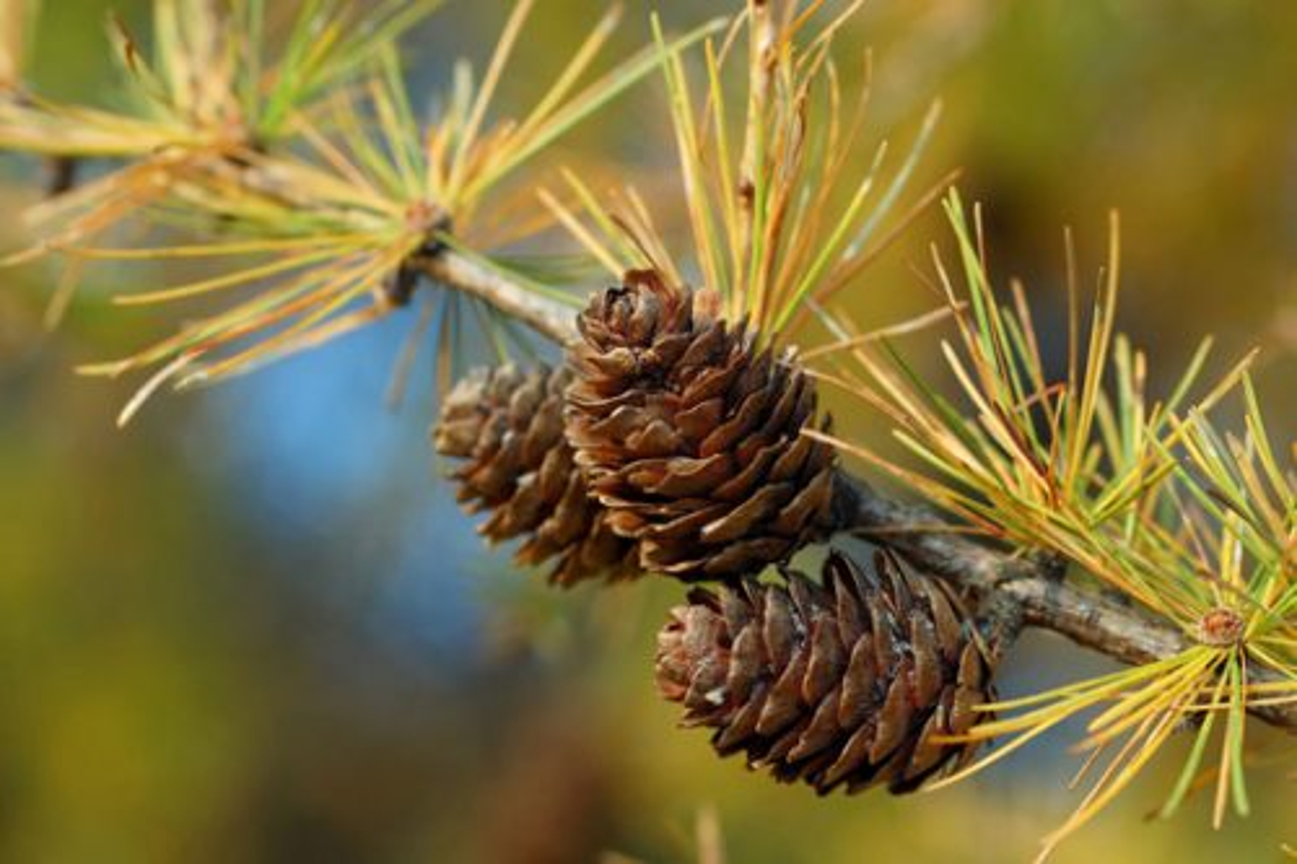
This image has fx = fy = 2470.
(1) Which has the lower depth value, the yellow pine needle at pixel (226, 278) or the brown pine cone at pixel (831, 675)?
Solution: the brown pine cone
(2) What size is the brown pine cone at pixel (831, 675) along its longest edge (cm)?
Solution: 2.9 centimeters
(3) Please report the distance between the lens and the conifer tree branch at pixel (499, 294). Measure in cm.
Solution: 25.0 centimeters
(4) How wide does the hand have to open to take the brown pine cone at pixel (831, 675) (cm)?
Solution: 2.1 centimeters
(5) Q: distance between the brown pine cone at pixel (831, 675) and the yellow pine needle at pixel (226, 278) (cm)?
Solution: 7.8 centimeters
